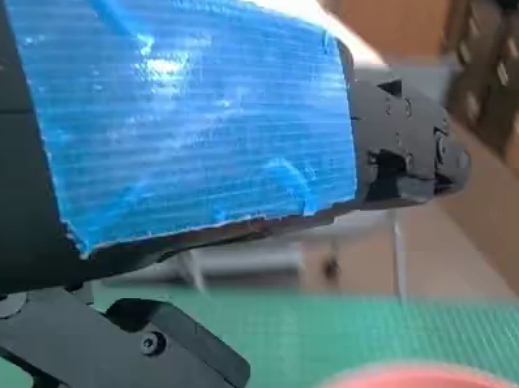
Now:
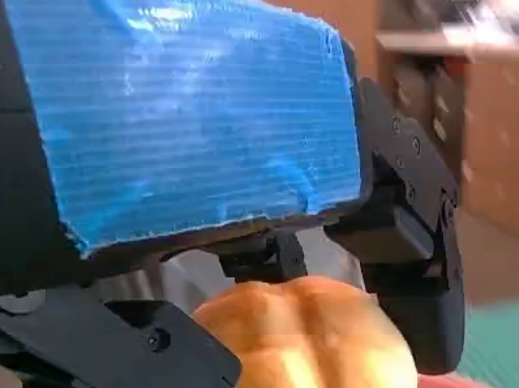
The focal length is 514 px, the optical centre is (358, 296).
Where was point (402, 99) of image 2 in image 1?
[472, 30]
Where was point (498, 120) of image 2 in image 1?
out of view
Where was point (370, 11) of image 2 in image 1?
out of view
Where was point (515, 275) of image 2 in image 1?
out of view
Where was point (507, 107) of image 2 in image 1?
out of view
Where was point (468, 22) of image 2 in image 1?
out of view
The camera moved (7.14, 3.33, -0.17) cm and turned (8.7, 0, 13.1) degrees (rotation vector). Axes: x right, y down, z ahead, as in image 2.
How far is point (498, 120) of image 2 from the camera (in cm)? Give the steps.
In image 1: out of view, so can't triangulate
Depth by eye ≈ 241.2 cm
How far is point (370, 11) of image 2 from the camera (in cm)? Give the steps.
In image 1: out of view, so can't triangulate
Depth by eye ≈ 308.5 cm
